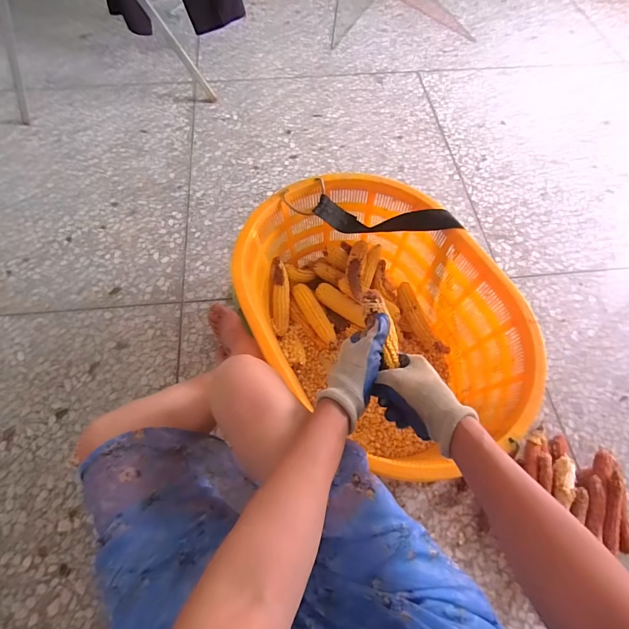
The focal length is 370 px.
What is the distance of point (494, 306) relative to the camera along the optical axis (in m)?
0.735

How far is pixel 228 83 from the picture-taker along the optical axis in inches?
62.84

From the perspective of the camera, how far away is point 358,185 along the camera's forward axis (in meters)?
0.864

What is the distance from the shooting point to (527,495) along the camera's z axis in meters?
0.315

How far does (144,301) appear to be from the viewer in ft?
3.460

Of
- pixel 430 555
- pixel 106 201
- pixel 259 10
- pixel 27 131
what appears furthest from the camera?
pixel 259 10

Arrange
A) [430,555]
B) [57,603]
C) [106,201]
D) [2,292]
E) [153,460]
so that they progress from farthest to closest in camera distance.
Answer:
1. [106,201]
2. [2,292]
3. [57,603]
4. [153,460]
5. [430,555]

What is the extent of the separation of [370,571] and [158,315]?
2.844 ft

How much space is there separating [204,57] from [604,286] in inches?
72.00

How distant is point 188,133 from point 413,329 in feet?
3.706

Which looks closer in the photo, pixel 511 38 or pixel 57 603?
pixel 57 603

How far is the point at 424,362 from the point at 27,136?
5.559 ft

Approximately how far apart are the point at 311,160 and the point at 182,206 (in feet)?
1.582

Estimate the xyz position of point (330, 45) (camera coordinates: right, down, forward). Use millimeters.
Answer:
(75, -1258, 1731)

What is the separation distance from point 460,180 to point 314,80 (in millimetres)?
787

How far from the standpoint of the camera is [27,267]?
110.2 cm

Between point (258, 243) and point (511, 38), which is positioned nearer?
point (258, 243)

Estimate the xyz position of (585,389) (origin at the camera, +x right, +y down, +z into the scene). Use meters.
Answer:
(0.704, 0.194, 0.962)

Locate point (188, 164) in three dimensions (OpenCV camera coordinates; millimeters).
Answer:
(-450, -536, 1324)

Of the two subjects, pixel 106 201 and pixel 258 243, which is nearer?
pixel 258 243

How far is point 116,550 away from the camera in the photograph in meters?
0.421

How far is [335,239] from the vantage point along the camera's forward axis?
977mm

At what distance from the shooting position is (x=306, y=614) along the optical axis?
1.250ft
